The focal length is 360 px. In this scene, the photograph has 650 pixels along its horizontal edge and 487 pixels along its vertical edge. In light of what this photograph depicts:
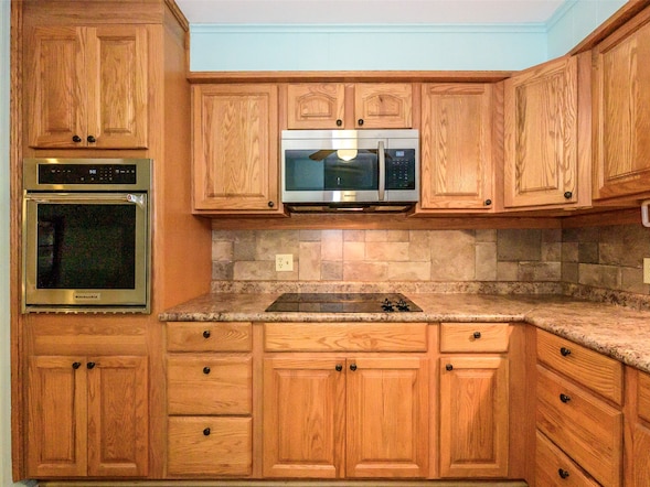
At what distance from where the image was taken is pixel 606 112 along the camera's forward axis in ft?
5.07

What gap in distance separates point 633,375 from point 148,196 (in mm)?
2015

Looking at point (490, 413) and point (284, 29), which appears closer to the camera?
point (490, 413)

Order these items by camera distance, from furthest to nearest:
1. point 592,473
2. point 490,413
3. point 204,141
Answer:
point 204,141, point 490,413, point 592,473

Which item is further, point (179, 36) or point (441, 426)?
point (179, 36)

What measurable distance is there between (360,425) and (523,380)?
0.80 metres

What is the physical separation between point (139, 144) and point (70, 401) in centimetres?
126

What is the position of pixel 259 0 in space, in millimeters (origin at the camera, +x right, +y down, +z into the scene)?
(-366, -1373, 2064)

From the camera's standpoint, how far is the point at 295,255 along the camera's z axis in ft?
7.70

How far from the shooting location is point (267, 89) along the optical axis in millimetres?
2038

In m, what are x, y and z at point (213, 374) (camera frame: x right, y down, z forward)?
(-0.53, 0.62, 1.75)

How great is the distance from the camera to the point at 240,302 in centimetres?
204

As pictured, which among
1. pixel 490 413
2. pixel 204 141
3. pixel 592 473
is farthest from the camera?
pixel 204 141

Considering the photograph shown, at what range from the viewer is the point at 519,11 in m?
2.12

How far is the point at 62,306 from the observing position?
1752 mm

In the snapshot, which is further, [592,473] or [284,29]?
[284,29]

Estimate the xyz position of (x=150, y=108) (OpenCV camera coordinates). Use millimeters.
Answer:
(-835, -649, 1772)

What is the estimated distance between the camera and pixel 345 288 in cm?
232

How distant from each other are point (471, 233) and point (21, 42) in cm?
260

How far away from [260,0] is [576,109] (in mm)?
1759

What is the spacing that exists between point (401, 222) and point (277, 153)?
0.87 m

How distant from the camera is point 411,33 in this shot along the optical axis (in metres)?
2.26

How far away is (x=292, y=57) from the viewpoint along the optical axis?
2292mm
